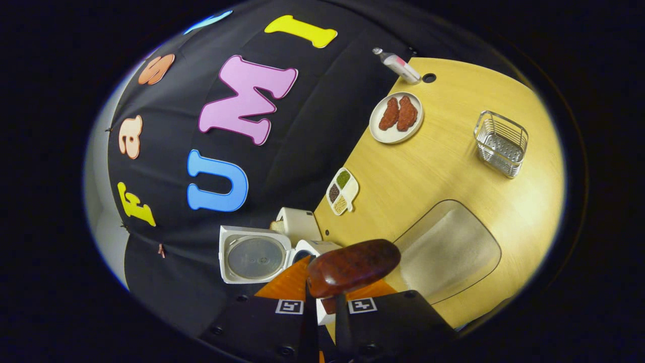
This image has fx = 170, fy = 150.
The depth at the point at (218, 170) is 56.7 centimeters.
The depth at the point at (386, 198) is 41.9 centimeters.
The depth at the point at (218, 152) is 53.4 centimeters.
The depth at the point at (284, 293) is 7.4 centimeters.
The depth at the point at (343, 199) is 56.2 centimeters.
